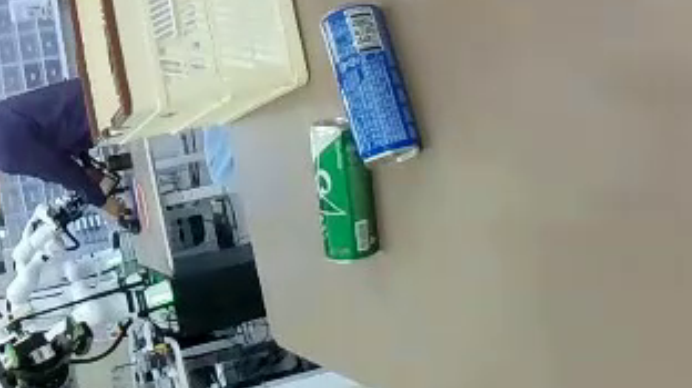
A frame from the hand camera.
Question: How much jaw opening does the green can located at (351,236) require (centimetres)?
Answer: 4.9 centimetres

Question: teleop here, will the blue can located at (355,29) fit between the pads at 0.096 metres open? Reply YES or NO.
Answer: YES

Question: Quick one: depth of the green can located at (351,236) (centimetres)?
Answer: 73.7 centimetres

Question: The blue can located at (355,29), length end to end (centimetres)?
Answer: 13.3 centimetres

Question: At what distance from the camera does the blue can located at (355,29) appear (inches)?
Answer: 24.8 inches

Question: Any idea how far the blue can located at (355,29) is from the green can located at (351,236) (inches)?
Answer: 7.7 inches

